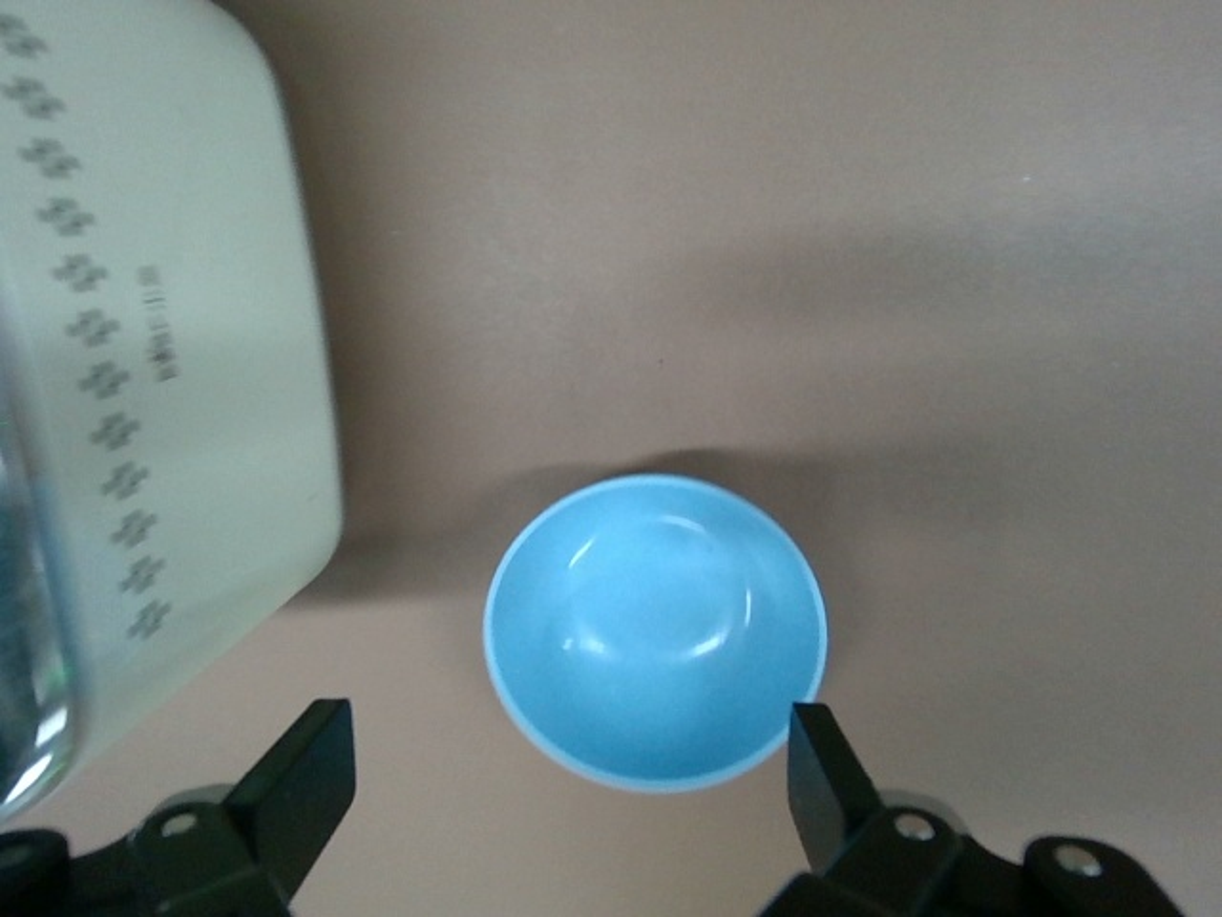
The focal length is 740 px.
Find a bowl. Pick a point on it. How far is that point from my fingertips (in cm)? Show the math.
Where the fingertips would meet: at (570, 746), depth ≈ 16.4 cm
Bowl: at (655, 625), depth ≈ 32.5 cm
Ahead = object depth - fingertip depth = 32.5 - 16.4 = 16.1 cm
Right of the fingertips ≈ 2.7 cm
Down from the fingertips ≈ 0.7 cm
Distance = √(ahead² + right² + down²) = √(16.1² + 2.7² + 0.7²) = 16.3 cm
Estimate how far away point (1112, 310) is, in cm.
29.3
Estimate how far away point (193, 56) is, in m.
0.231
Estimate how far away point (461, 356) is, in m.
0.316
